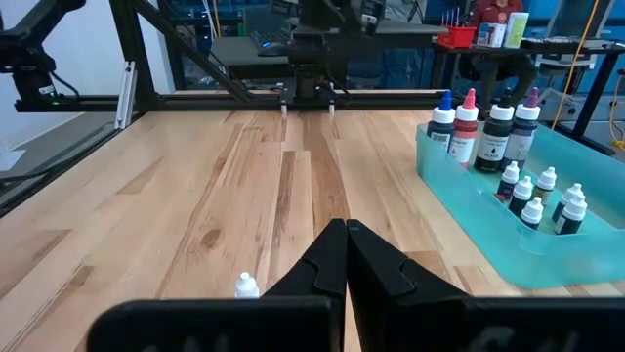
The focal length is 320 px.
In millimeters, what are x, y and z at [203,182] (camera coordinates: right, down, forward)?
(-157, 6, 440)

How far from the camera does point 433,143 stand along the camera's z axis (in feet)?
1.34

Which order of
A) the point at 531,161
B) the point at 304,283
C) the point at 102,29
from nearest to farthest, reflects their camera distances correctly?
the point at 304,283 < the point at 531,161 < the point at 102,29

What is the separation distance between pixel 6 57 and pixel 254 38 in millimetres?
804

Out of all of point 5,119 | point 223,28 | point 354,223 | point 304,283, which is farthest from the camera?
point 223,28

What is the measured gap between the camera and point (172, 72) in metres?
3.26

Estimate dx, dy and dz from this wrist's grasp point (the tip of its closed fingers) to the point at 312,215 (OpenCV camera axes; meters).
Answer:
(-0.017, 0.026, 0.265)

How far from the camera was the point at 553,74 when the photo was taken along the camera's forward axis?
334.1cm

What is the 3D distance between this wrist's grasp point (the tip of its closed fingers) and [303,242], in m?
0.23

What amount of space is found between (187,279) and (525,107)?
46.1 cm

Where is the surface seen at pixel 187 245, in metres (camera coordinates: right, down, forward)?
(-0.133, 0.070, 0.326)

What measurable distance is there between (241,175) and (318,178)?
0.365 feet

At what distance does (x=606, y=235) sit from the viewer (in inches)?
10.11

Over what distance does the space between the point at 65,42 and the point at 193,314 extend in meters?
2.81

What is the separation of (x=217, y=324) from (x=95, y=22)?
2.99 meters

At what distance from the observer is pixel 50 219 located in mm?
361

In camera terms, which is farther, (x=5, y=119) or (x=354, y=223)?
(x=5, y=119)

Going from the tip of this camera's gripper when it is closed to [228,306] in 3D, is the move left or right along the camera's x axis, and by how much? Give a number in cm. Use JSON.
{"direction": "left", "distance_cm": 2.0}

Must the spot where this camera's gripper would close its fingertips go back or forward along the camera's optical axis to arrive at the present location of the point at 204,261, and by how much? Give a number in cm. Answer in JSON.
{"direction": "forward", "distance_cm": 19.7}

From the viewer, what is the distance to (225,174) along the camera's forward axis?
460 mm

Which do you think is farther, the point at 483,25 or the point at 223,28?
the point at 223,28

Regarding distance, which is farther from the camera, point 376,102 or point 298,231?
point 376,102

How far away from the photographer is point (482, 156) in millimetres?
456

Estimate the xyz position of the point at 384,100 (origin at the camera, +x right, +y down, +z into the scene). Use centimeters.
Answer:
(16.1, -18.6, 76.4)

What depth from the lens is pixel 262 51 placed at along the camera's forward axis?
3.373 feet

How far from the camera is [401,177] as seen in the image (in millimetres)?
457

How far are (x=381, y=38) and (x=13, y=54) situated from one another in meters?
0.90
